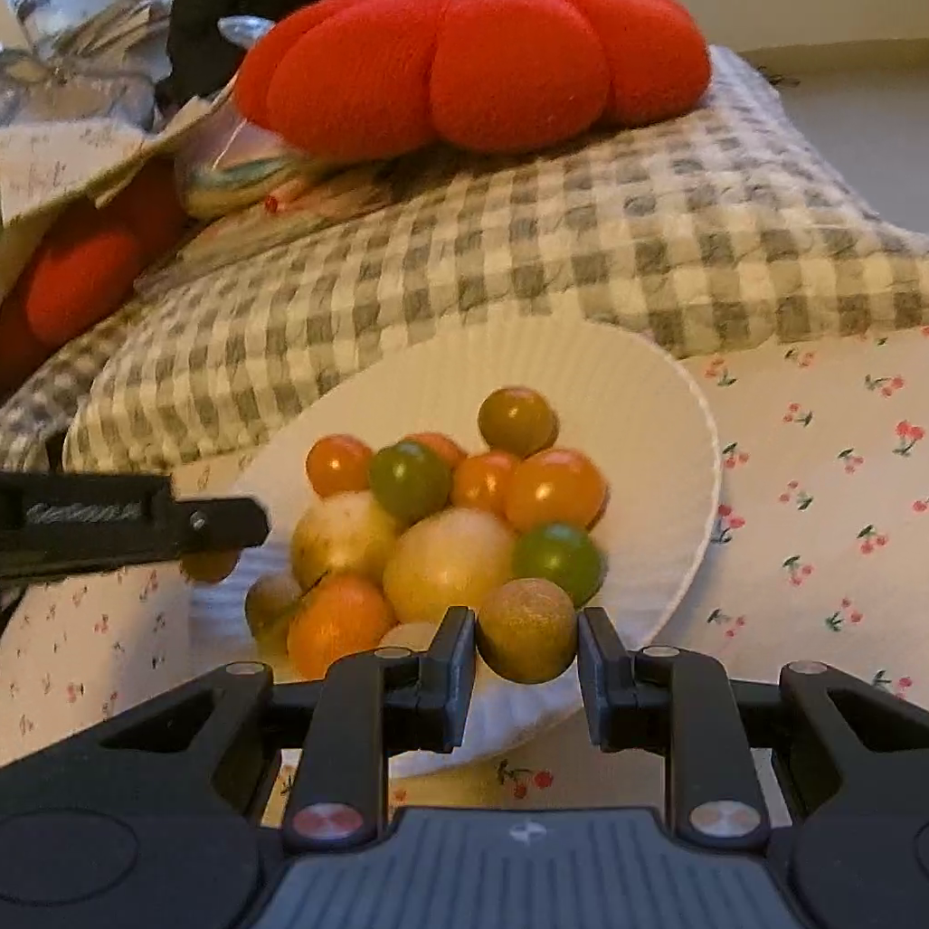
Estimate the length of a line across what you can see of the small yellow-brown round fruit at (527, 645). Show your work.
Physical size ≈ 2.2 cm
Endpoints: (527, 579), (527, 684)
Size in the image = 684 − 579 = 105 px
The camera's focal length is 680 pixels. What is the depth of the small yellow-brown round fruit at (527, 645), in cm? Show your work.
Depth = focal length × physical size ÷ size in the image = 680 × 2.2 ÷ 105 = 14.2 cm
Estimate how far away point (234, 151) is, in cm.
53.5
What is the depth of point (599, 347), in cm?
27.2
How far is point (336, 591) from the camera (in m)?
0.208
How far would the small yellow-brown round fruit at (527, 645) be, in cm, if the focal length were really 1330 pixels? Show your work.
Depth = focal length × physical size ÷ size in the image = 1330 × 2.2 ÷ 105 = 27.9 cm
